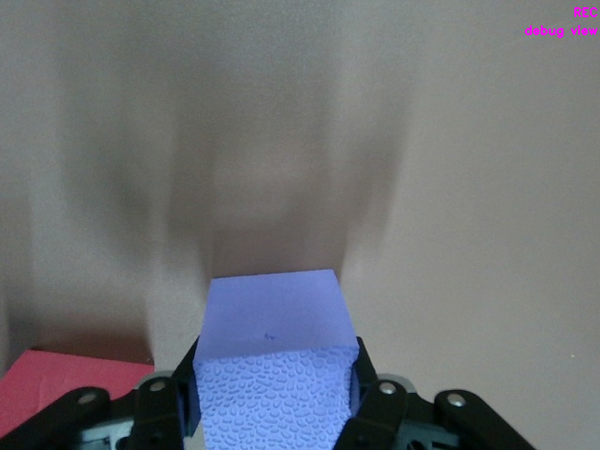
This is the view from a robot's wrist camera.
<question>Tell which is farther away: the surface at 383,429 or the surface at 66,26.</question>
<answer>the surface at 66,26</answer>
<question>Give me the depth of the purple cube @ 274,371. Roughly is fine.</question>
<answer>0.13 m</answer>
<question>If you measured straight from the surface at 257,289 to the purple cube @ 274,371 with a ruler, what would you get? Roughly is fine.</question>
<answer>0.04 m</answer>
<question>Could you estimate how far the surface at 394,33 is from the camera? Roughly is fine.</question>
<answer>0.15 m</answer>
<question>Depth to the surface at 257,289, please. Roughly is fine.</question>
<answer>0.16 m</answer>
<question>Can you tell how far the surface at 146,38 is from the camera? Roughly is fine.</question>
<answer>0.14 m</answer>
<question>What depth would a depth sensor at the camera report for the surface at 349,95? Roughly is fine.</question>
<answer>0.15 m</answer>
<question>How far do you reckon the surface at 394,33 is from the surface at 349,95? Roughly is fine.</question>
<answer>0.03 m</answer>
